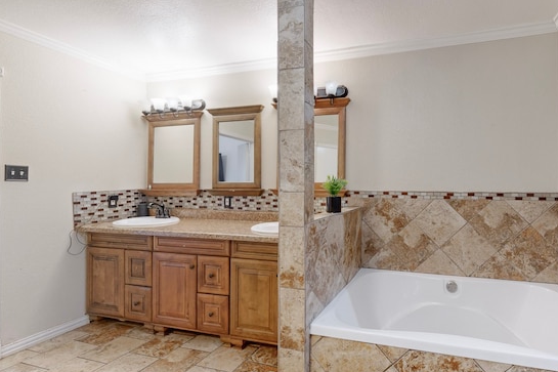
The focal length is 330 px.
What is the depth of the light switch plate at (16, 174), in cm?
246.3
